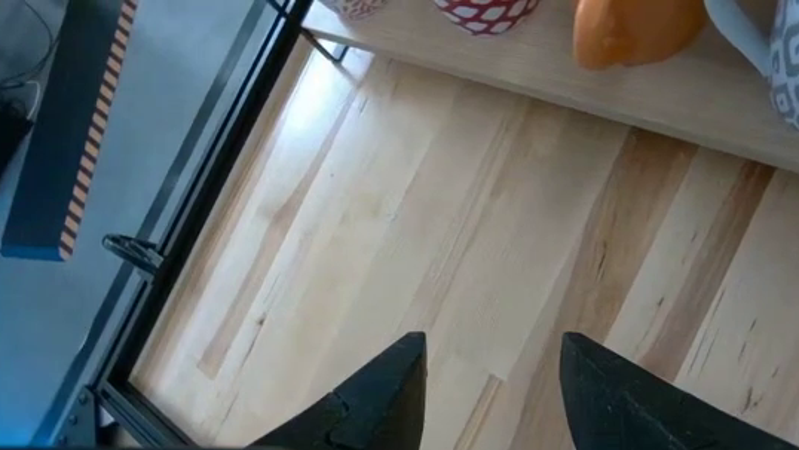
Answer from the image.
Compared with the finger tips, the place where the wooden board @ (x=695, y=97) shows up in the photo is higher.
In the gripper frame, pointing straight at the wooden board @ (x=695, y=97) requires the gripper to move up.
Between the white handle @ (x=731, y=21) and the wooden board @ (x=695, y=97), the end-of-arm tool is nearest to the white handle.
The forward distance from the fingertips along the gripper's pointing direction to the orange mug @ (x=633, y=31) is 16.0 cm.
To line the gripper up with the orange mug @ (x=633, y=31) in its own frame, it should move 7.5 cm to the right and 8.5 cm up.
